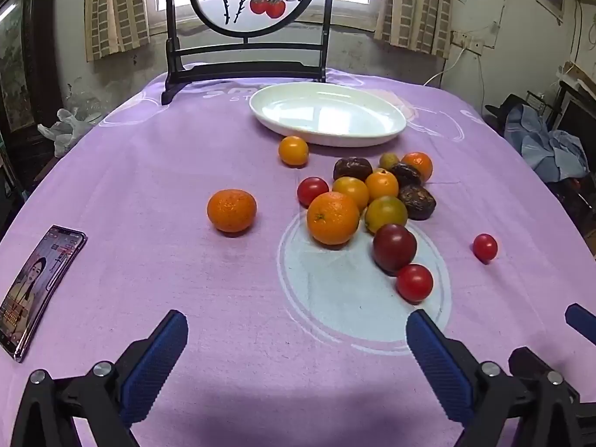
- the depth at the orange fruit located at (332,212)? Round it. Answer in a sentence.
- The orange fruit located at (332,212) has a depth from the camera of 22 cm.
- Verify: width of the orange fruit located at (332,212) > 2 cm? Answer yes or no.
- yes
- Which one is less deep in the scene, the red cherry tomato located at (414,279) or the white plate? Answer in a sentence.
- Depth-wise, of the red cherry tomato located at (414,279) and the white plate, the nearer is the red cherry tomato.
